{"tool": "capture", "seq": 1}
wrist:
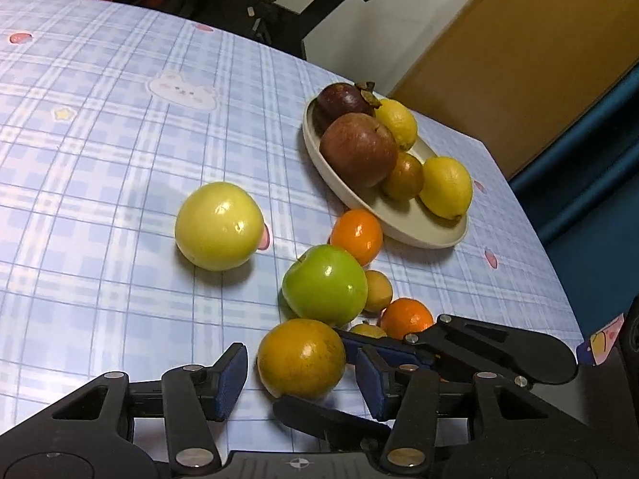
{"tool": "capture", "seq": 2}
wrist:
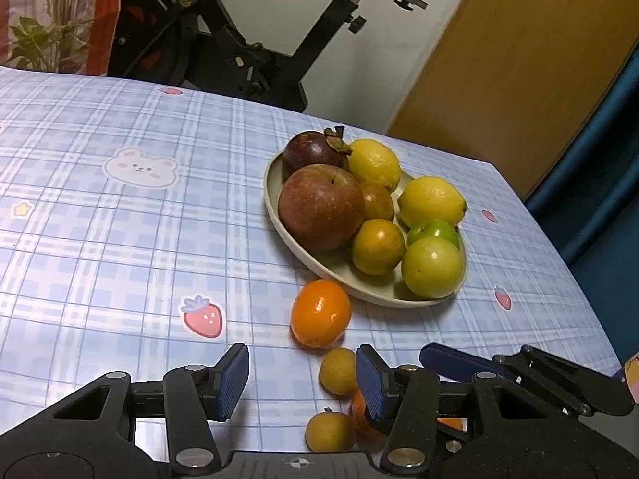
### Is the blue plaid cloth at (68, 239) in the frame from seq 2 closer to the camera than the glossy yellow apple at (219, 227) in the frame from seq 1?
no

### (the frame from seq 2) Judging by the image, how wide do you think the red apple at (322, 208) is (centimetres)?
5.9 cm

